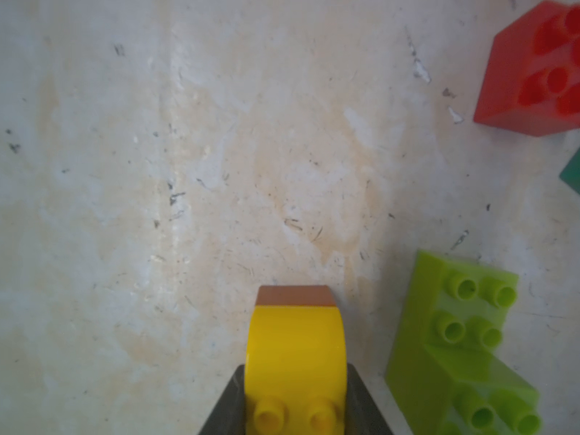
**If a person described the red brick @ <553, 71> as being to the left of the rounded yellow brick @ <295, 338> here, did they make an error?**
yes

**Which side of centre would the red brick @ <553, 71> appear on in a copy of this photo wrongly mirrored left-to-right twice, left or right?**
right

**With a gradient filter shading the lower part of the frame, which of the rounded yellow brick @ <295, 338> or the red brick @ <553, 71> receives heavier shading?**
the rounded yellow brick

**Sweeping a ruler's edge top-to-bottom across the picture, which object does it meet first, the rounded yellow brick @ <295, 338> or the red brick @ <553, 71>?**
the red brick

